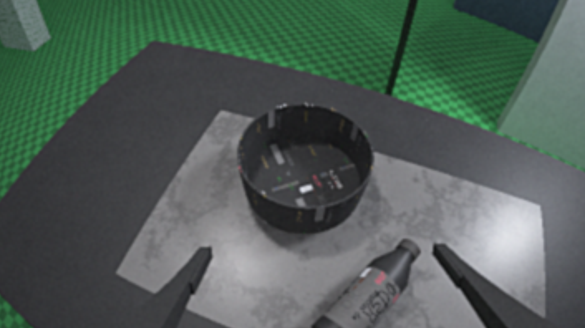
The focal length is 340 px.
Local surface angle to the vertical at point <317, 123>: 2 deg
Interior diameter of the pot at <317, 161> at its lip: 6.7 inches
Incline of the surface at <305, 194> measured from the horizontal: 0 deg
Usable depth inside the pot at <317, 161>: 2.6 inches
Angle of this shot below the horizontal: 51 deg
